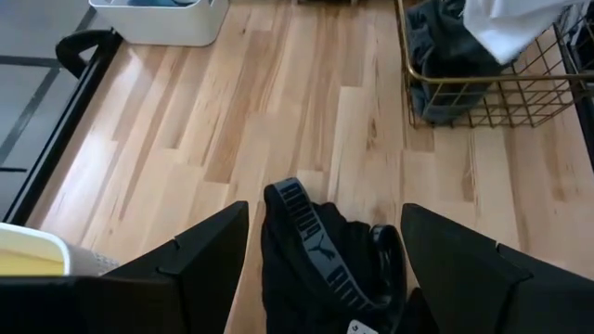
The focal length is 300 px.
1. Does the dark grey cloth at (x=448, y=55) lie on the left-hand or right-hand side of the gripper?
right
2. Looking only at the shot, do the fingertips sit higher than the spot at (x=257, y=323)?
yes
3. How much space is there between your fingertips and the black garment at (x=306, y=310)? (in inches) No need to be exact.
9 in
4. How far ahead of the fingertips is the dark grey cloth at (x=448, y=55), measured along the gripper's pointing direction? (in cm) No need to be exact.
30 cm
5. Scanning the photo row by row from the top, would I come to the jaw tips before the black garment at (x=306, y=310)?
yes
